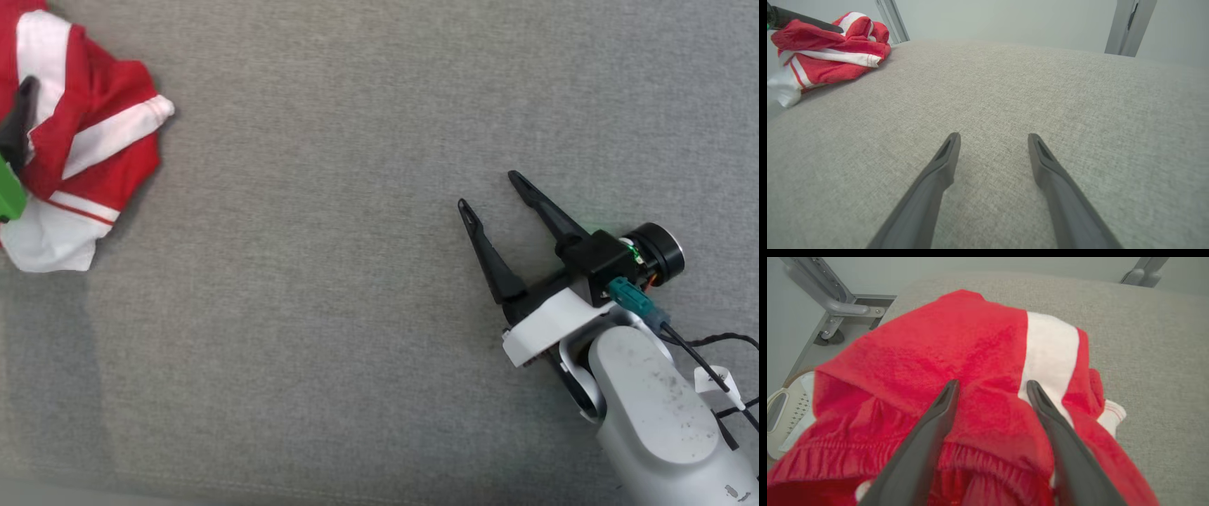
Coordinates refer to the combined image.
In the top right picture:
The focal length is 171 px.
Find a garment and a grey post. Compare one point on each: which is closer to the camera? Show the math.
Garment: at (826, 52), depth ≈ 23.3 cm
Grey post: at (1129, 26), depth ≈ 40.1 cm
Depths: 23.3 < 40.1
Closer: garment
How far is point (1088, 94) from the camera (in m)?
0.143
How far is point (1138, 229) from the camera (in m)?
0.070
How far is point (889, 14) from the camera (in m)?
0.864
